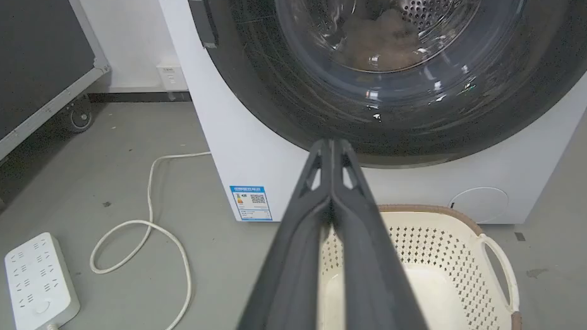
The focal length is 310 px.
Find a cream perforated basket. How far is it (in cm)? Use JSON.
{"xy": [440, 242], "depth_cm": 55.7}
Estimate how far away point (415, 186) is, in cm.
57.6
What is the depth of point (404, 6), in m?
0.417
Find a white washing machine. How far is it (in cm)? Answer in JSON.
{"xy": [406, 30], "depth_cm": 43.6}
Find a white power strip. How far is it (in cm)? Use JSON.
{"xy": [42, 287], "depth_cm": 57.0}
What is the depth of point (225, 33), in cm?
38.7
